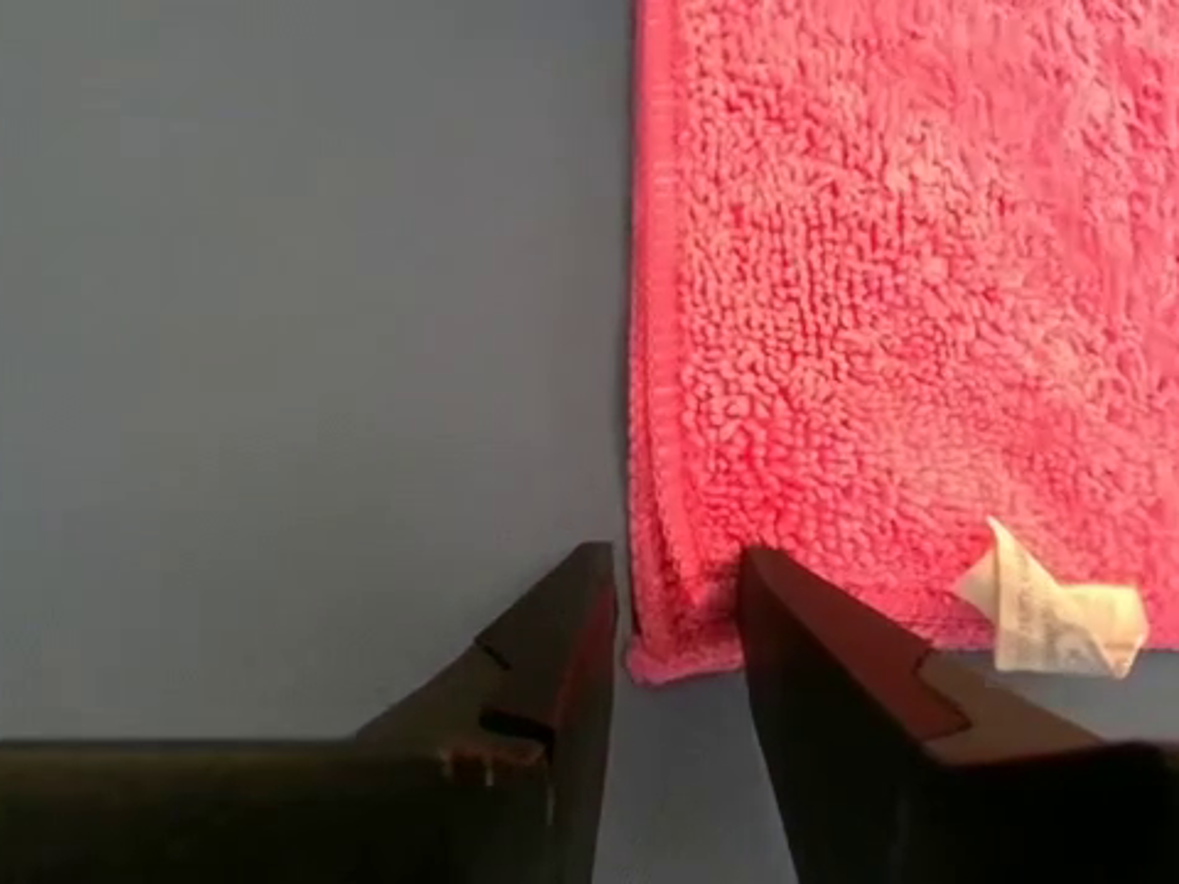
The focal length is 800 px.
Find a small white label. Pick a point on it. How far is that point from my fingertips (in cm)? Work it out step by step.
Where the fingertips would meet: pixel (677, 583), depth ≈ 10.9 cm
Small white label: pixel (1054, 612), depth ≈ 11.5 cm
Forward = object depth - fingertip depth = 11.5 - 10.9 = 0.6 cm
Right of the fingertips ≈ 5.6 cm
Down from the fingertips ≈ 0.5 cm
Straight-line distance = √(forward² + right² + down²) = √(0.6² + 5.6² + 0.5²) = 5.7 cm
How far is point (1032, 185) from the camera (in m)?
0.131
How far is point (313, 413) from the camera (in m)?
0.113
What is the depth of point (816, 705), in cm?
7.7
